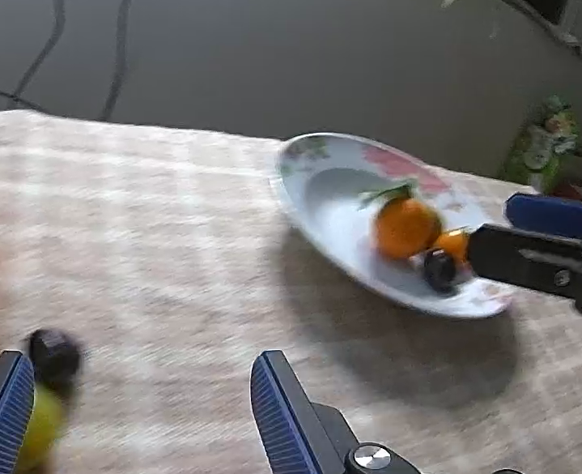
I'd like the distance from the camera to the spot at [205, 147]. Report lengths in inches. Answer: 13.9 inches
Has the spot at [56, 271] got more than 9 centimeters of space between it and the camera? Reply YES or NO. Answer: YES
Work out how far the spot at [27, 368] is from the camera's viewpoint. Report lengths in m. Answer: 0.102 meters
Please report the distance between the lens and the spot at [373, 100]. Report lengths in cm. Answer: 75.5 centimeters
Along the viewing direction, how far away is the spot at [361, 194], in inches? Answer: 14.0 inches
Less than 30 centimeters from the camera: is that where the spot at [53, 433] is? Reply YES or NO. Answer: YES
